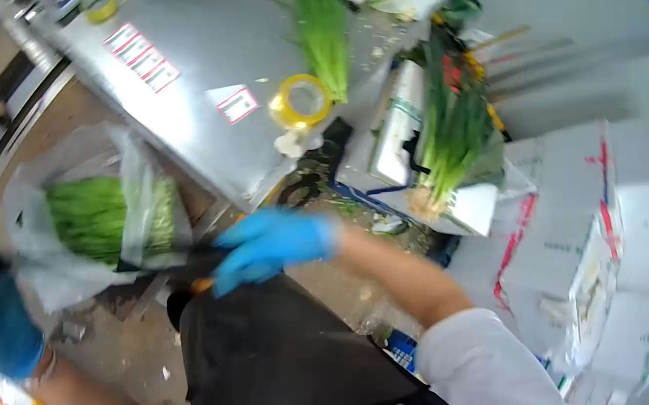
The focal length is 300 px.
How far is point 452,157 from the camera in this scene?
0.94 meters

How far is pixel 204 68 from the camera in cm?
56.0

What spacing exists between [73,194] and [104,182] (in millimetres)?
95

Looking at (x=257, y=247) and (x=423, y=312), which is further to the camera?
(x=423, y=312)

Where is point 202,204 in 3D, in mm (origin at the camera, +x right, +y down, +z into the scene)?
(-330, 2, 775)

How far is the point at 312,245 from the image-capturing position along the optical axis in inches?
12.95

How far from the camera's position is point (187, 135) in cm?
54.4

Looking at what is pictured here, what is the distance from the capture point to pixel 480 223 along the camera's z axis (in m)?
1.09

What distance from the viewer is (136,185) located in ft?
1.78

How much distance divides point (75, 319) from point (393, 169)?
157.0 cm

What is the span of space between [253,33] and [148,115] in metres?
0.30

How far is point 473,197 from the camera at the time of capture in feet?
3.44

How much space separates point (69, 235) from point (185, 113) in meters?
0.40

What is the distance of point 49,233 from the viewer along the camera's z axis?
40.8 centimetres

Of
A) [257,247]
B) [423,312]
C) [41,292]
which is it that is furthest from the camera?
[41,292]

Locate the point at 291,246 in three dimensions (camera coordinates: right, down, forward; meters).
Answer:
(-0.036, 0.047, 0.322)

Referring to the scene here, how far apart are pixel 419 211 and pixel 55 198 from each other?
1044mm

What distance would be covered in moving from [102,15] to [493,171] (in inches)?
53.61

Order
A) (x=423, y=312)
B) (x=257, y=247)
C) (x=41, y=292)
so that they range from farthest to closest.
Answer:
(x=41, y=292) → (x=423, y=312) → (x=257, y=247)

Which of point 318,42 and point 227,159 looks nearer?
point 227,159

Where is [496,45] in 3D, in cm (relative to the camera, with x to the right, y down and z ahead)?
(114.1, -103.2, 153.7)

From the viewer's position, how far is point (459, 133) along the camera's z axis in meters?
0.96
